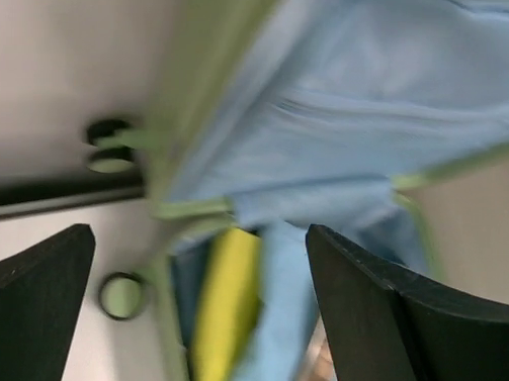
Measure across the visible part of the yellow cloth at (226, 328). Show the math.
Real size ≈ 6.4 cm
Endpoints: (196, 322), (250, 333)
Size in the image = √((250 − 196)² + (333 − 322)²) = 55 px
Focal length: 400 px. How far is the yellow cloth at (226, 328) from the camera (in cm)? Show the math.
Distance = focal length × real size ÷ size in the image = 400 × 6.4 ÷ 55 = 46.5 cm
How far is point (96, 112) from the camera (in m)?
0.41
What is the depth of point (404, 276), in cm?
9.2
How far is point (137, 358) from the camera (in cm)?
49.3
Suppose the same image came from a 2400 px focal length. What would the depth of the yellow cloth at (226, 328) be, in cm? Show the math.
Distance = focal length × real size ÷ size in the image = 2400 × 6.4 ÷ 55 = 279.3 cm
